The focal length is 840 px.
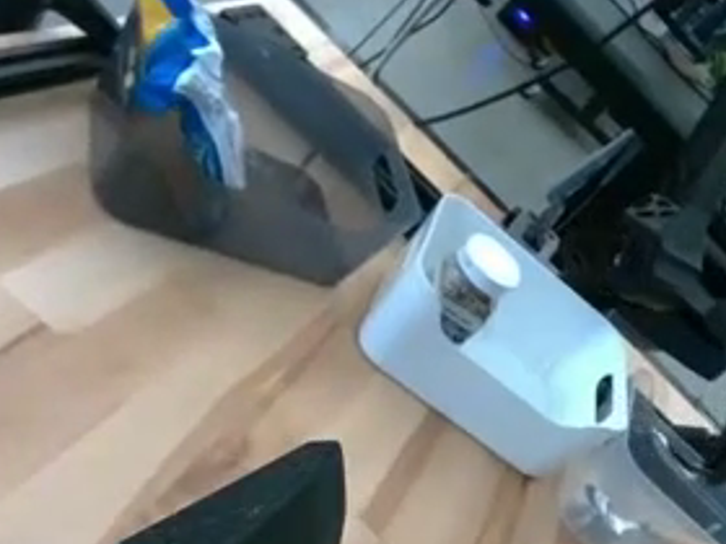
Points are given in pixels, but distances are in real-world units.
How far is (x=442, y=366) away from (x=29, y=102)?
298mm

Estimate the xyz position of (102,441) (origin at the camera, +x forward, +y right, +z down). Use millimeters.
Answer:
(428, -121, 82)

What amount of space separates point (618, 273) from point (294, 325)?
0.862 ft

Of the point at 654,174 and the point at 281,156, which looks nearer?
the point at 281,156

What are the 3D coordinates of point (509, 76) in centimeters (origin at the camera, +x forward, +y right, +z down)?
(382.5, 67.3, -88.9)

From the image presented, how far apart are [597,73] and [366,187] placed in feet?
1.81

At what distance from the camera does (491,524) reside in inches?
21.66

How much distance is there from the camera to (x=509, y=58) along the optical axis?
12.961 ft

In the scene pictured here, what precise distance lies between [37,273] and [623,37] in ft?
2.90

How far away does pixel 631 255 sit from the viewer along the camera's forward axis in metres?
0.64

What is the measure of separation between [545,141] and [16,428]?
3.39 metres

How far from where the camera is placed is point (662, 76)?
1.11 meters

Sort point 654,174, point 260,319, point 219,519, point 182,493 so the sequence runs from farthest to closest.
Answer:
point 654,174 → point 260,319 → point 182,493 → point 219,519

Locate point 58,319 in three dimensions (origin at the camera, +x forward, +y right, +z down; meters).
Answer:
(0.462, -0.149, 0.025)

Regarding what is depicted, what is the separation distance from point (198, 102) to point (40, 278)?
124 millimetres

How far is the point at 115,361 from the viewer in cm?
46.4

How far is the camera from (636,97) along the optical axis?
3.460ft

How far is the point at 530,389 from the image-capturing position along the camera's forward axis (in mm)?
682

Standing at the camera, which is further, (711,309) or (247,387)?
(711,309)

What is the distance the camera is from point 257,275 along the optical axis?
576mm

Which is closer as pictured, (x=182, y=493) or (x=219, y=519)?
(x=219, y=519)

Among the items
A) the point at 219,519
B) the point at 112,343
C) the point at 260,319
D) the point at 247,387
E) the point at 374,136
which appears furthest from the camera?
the point at 374,136

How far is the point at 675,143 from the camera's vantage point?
41.50 inches
